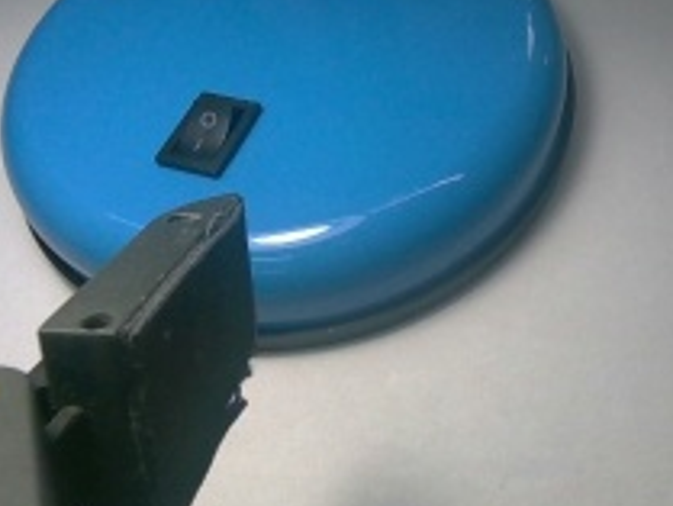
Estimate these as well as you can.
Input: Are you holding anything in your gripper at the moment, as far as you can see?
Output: No, I don't see anything held in my gripper.
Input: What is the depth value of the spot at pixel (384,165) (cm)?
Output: 14.5cm
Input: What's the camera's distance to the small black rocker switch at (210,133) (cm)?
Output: 15.3cm
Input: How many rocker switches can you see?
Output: Just one
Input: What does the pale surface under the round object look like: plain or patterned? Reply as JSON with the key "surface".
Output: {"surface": "plain"}
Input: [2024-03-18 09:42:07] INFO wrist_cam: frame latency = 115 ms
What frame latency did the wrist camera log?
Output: 115 ms
